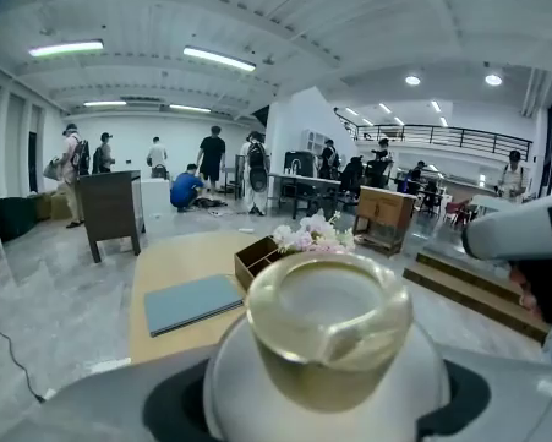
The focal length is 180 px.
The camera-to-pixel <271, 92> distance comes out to 3.78 meters.
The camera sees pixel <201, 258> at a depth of 0.64 meters.
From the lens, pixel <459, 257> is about 1.38 meters away.
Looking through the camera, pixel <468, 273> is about 1.08 meters away.
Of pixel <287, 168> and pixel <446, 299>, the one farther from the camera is pixel <287, 168>.
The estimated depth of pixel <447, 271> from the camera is 1.24 meters.
